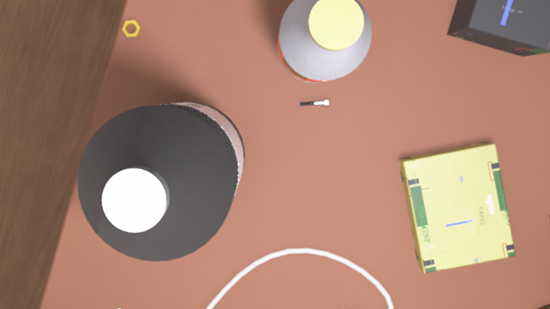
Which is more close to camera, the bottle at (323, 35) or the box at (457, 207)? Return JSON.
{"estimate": "bottle"}
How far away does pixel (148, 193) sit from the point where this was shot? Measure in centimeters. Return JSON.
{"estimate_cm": 41.2}
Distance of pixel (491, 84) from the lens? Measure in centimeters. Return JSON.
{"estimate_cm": 72.1}
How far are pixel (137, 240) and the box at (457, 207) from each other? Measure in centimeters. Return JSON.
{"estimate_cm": 31.8}
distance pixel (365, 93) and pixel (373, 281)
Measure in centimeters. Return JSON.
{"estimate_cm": 15.4}
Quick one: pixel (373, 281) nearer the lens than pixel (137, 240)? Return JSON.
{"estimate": false}
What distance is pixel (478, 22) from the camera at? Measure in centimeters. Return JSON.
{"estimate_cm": 64.2}
